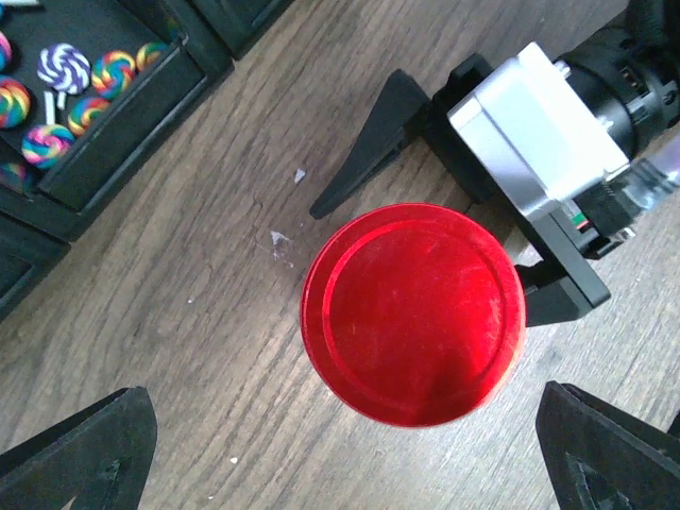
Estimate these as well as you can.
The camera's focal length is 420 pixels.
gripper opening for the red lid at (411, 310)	0.064 metres
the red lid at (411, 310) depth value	0.120 metres
